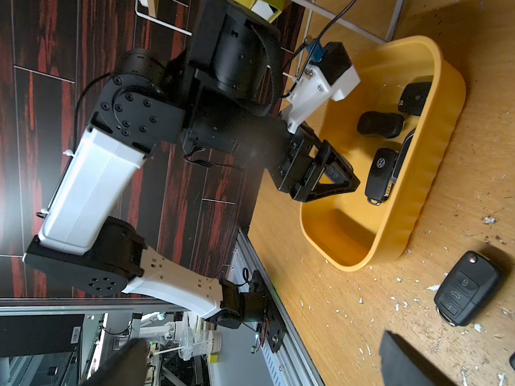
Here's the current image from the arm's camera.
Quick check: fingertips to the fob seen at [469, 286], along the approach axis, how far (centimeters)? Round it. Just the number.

11

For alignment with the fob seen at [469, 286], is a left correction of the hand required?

no

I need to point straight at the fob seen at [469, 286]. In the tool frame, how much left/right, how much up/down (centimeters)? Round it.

18 to the right, then 7 down

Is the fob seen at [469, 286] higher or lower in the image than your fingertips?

higher

